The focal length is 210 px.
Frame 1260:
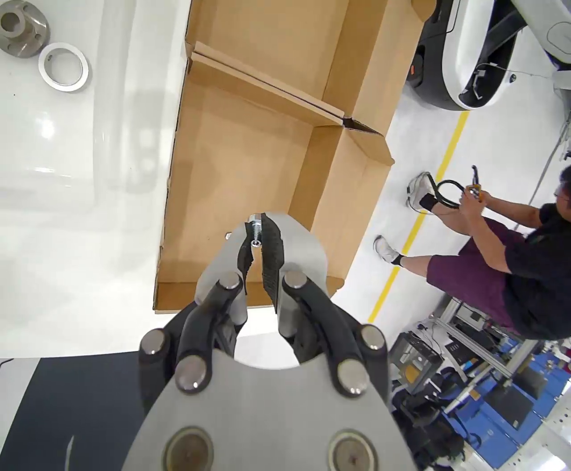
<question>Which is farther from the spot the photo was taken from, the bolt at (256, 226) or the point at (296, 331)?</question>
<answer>The bolt at (256, 226).</answer>
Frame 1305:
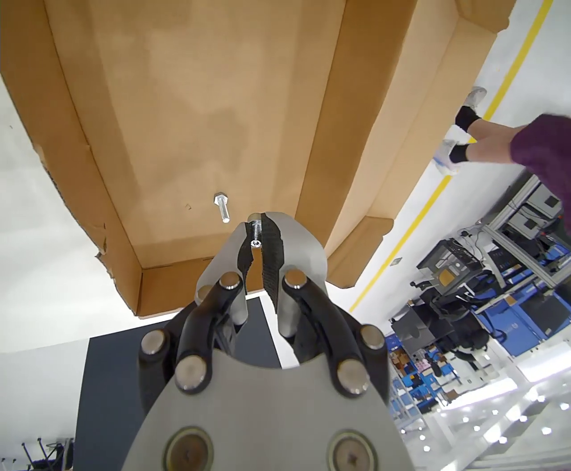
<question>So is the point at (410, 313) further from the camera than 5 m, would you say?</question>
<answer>No.</answer>
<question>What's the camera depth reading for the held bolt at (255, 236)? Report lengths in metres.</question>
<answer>0.129 m.</answer>
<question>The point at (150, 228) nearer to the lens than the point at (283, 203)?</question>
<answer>Yes.</answer>
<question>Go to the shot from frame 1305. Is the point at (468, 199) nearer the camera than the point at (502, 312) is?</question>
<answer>Yes.</answer>
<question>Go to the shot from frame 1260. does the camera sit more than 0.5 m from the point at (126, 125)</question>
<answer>No.</answer>
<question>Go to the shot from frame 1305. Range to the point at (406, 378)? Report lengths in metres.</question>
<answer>4.338 m.</answer>
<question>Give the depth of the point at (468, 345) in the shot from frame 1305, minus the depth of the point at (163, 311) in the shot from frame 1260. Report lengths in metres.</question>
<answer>2.529 m.</answer>
